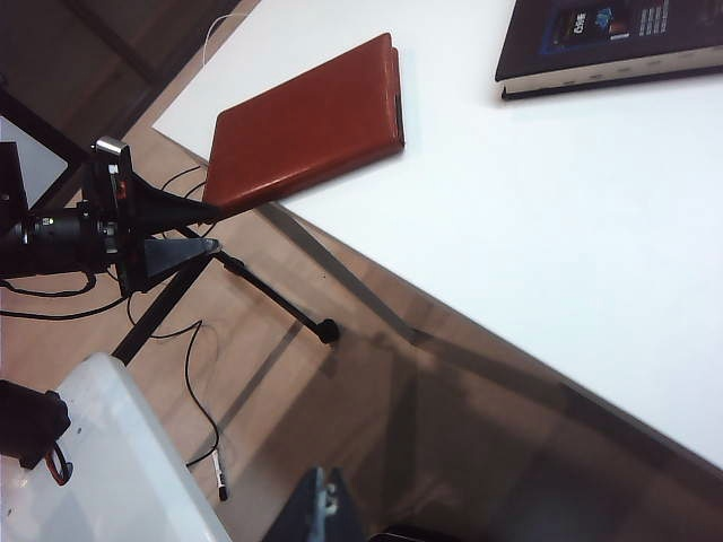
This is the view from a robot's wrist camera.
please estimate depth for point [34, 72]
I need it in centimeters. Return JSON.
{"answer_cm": 236.6}

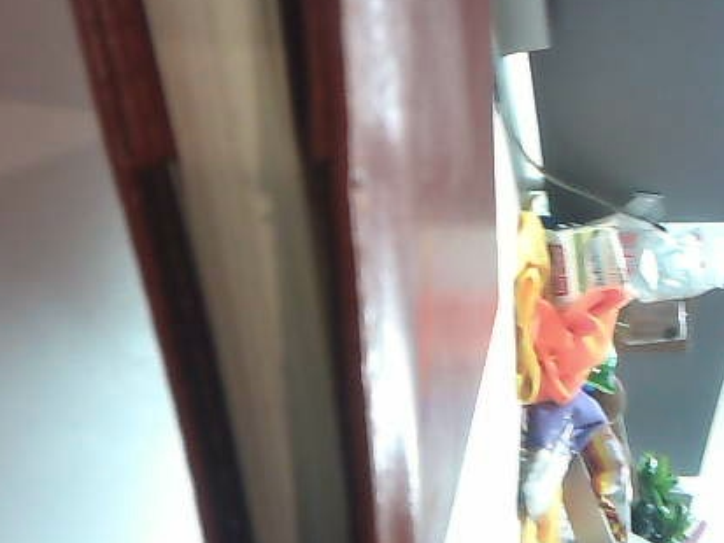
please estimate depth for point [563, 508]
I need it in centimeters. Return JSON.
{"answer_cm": 111.1}

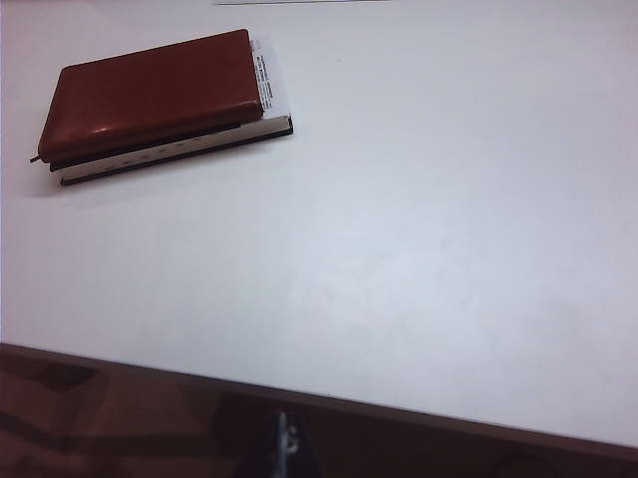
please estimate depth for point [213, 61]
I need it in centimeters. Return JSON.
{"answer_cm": 49.8}

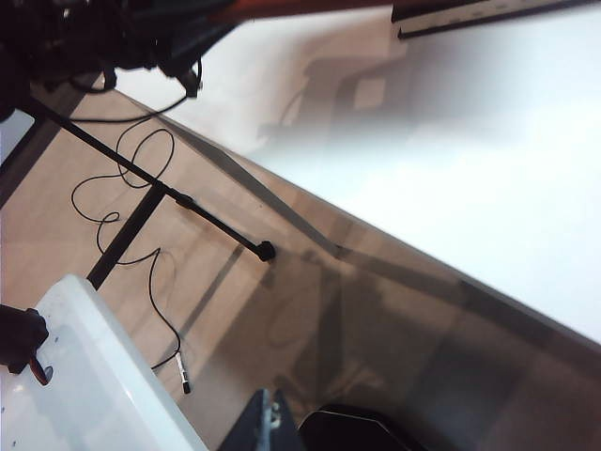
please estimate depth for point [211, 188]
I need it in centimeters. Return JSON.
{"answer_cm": 161.6}

